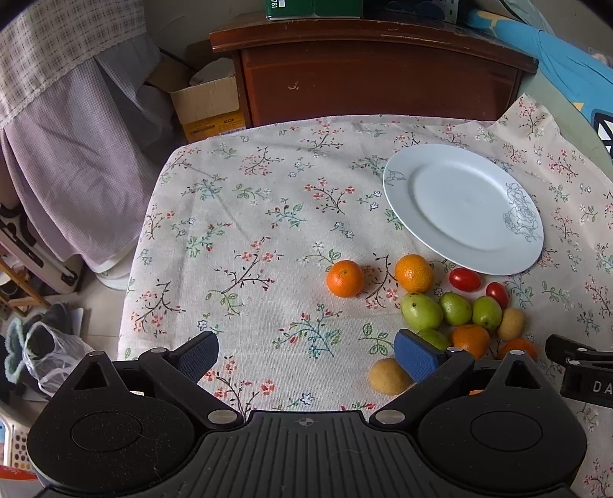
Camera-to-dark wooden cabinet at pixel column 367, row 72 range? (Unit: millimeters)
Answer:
About 316 millimetres
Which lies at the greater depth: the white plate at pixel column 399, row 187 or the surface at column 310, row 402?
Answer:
The white plate at pixel column 399, row 187
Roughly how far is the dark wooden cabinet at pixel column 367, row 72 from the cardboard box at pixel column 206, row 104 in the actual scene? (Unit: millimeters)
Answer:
About 292 millimetres
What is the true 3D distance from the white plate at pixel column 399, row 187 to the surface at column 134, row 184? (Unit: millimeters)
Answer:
About 455 millimetres
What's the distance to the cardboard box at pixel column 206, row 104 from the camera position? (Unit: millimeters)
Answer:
About 436 millimetres
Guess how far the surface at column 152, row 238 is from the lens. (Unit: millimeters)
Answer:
About 274 millimetres
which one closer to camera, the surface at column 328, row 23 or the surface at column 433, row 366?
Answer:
The surface at column 433, row 366
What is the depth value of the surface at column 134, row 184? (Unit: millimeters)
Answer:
About 448 millimetres
